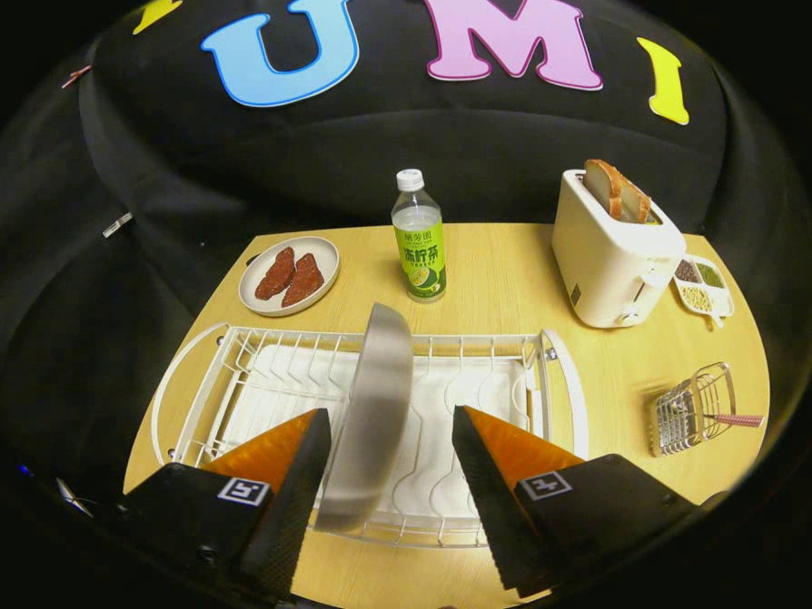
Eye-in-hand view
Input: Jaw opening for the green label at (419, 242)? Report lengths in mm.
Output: about 57mm
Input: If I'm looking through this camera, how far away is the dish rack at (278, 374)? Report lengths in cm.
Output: about 37.7cm
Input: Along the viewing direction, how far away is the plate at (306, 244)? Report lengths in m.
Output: about 0.572m
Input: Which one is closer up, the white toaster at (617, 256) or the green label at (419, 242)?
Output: the white toaster
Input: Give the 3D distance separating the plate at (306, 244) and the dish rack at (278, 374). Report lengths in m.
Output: about 0.311m
